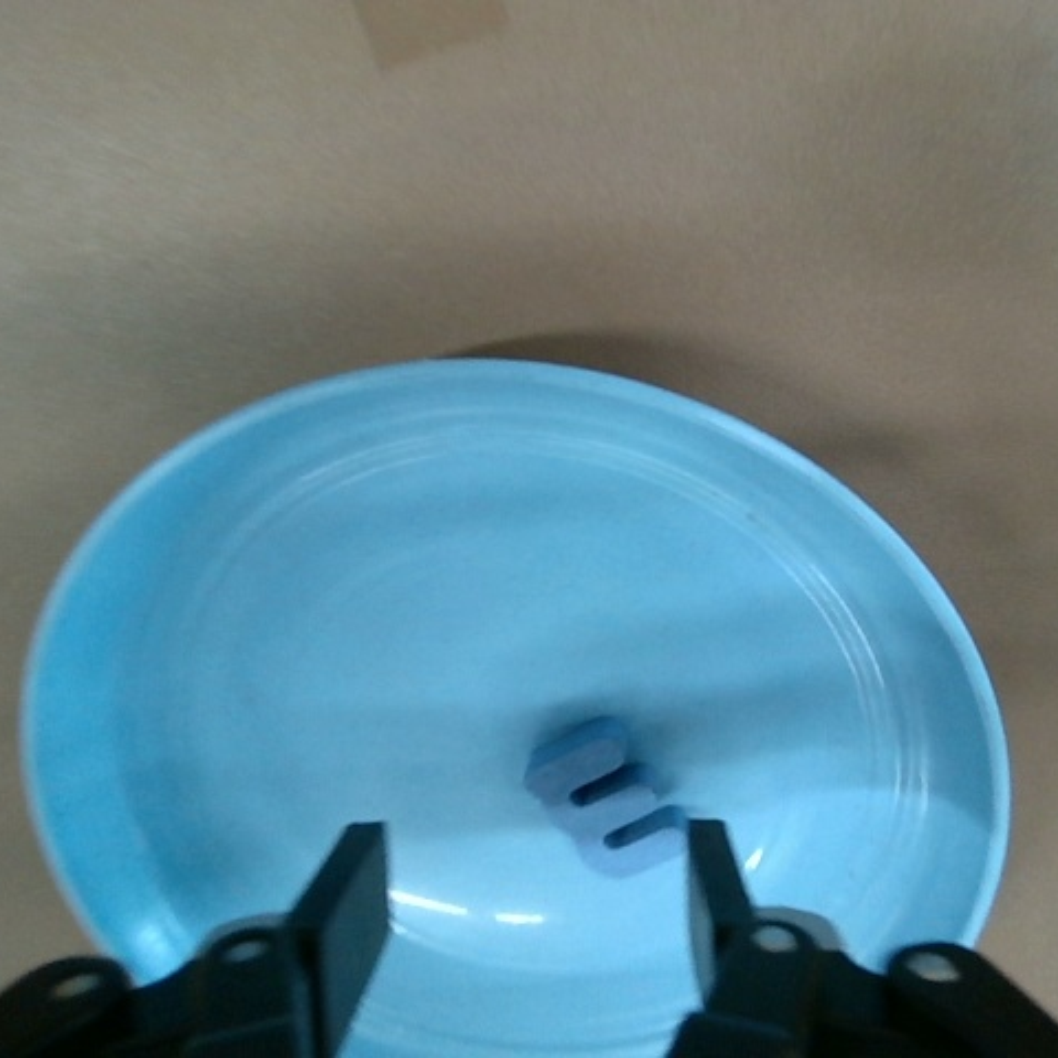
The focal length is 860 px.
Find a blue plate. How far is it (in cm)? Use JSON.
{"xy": [404, 571], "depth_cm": 17.1}
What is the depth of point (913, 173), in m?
0.142
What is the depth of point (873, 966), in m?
0.189
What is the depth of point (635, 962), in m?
0.208
